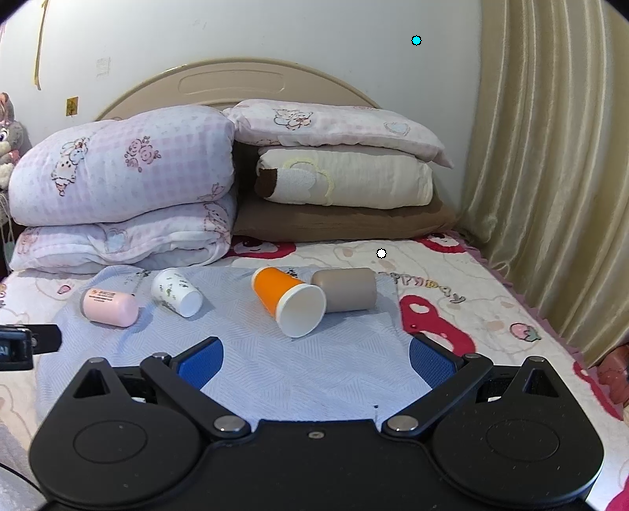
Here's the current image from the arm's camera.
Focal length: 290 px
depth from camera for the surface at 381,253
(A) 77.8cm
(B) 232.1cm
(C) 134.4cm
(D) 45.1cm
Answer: A
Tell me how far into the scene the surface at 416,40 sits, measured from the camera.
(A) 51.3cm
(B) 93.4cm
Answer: B
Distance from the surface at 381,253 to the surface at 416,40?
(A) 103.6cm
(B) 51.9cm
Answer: A
